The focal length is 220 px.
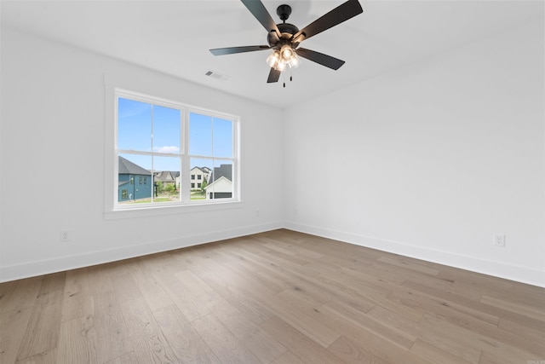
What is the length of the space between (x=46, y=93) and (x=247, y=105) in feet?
9.44

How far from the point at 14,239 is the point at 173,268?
1673mm

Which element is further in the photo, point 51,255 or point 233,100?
point 233,100

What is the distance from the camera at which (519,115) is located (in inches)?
93.6

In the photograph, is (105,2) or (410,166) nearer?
(105,2)

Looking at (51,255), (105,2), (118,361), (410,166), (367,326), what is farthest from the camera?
(410,166)

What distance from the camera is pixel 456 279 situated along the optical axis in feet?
7.91

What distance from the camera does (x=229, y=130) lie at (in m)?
4.33

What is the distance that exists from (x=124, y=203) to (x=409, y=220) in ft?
13.4

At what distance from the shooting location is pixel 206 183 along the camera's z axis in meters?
4.00

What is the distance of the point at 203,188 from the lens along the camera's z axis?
155 inches

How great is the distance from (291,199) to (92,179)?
3449 mm

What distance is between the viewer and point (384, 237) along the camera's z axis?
339 centimetres

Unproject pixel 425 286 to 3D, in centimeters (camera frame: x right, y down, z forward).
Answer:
(158, 107, 226)

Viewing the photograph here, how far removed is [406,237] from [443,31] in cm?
258

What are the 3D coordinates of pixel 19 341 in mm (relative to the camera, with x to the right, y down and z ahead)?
(-1707, 1073, 1477)

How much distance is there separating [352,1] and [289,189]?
371 cm

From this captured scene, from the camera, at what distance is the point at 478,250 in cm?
260

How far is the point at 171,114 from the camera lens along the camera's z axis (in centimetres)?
358

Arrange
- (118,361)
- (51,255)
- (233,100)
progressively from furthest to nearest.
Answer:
1. (233,100)
2. (51,255)
3. (118,361)

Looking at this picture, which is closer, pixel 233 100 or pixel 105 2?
pixel 105 2

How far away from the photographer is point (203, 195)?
156 inches

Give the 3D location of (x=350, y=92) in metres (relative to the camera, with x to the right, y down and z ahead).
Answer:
(1.36, -1.56, 3.83)
